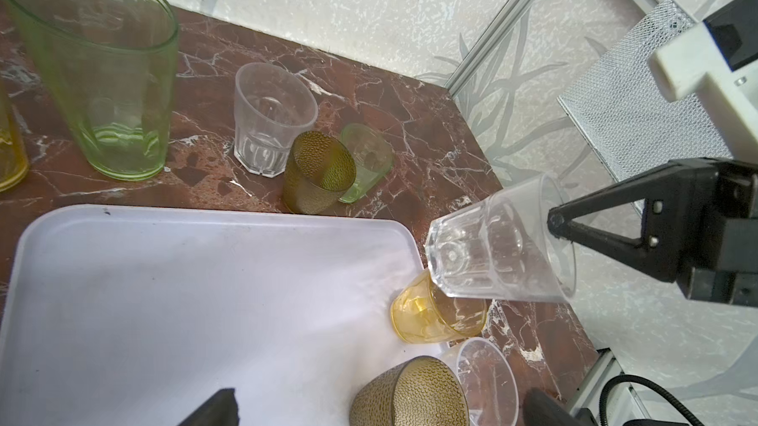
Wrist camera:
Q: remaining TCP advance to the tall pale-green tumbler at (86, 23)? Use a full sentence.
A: The fingertips would draw even with the tall pale-green tumbler at (86, 23) after a forward move of 18.7 centimeters.
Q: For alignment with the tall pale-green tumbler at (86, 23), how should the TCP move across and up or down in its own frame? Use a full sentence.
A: Aligning the claw with the tall pale-green tumbler at (86, 23) in the gripper's own frame takes 21.2 centimeters left and 12.9 centimeters up.
